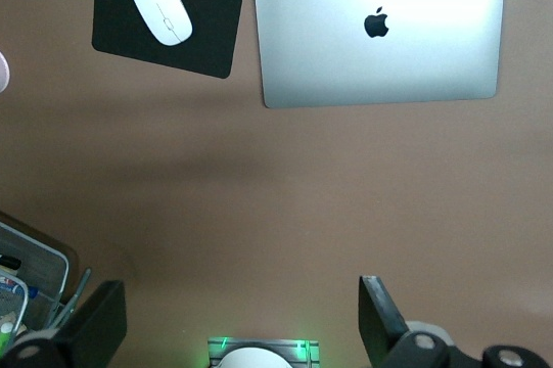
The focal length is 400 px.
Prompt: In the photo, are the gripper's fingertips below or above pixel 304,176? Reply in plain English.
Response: In the photo, the gripper's fingertips are below pixel 304,176.

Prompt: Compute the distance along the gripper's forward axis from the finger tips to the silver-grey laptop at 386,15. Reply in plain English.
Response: In the pointing direction, the distance still to close between the jaws and the silver-grey laptop at 386,15 is 35.1 centimeters.

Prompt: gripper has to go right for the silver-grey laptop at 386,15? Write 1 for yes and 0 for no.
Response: 1

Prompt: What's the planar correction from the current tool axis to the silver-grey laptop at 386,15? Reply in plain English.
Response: The sideways and vertical offset from the gripper's axis to the silver-grey laptop at 386,15 is 15.8 centimeters right and 18.5 centimeters up.

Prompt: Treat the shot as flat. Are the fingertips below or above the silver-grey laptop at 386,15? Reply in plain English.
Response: In the shot, the fingertips are below the silver-grey laptop at 386,15.

